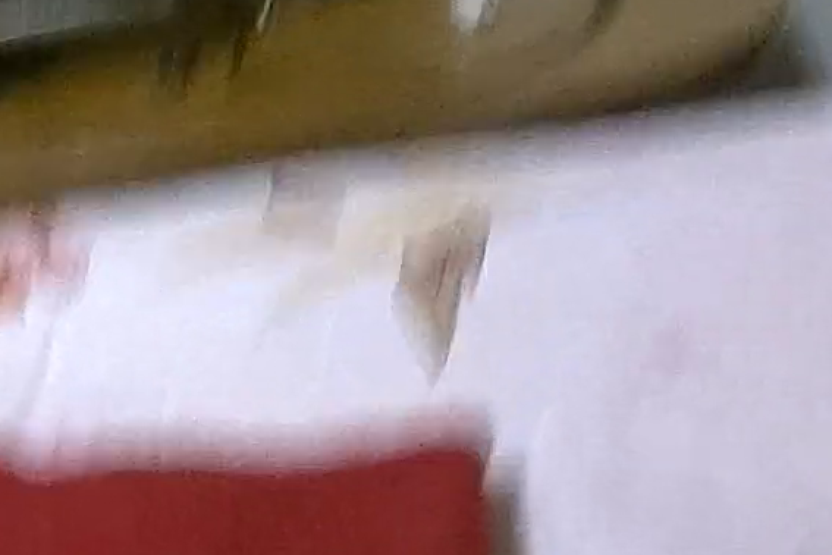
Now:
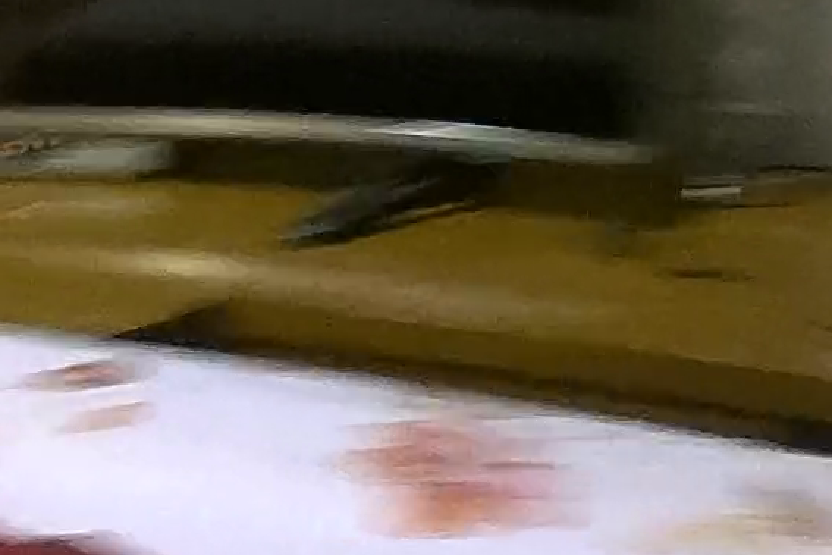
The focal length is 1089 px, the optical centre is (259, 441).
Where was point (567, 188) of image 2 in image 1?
[140, 47]
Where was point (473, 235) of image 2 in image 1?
[60, 112]
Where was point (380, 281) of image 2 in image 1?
out of view
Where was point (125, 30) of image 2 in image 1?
out of view
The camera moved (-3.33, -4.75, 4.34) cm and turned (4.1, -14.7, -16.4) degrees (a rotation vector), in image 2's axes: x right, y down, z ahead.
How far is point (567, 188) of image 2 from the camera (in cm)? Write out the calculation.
Match in image 1: (140, 47)
Lens distortion: too large to triangulate
Depth ≈ 80.3 cm
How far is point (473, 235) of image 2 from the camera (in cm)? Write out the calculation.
Match in image 1: (60, 112)
Lens distortion: too large to triangulate
Depth ≈ 77.4 cm
